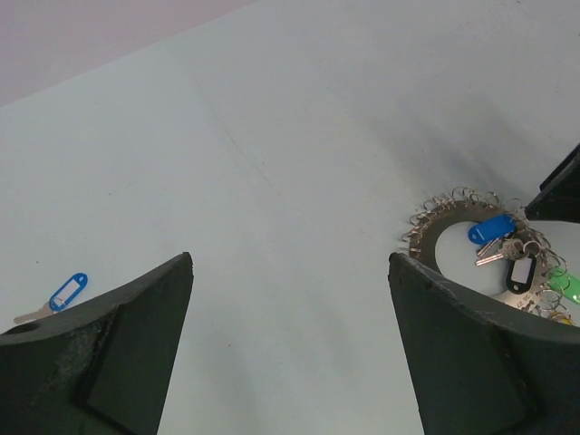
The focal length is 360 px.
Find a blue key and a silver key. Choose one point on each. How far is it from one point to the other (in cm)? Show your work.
Blue key: pixel (500, 226), depth ~ 38.8 cm
Silver key: pixel (512, 249), depth ~ 37.8 cm
Offset across the image ~ 2.6 cm
Depth offset = 38.8 - 37.8 = 1.0 cm
Total distance = sqrt(offset across the image**2 + depth offset**2) = sqrt(2.6**2 + 1.0**2) = 2.8 cm
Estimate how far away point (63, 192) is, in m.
0.464
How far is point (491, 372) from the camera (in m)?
0.073
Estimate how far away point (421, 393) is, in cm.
11.3
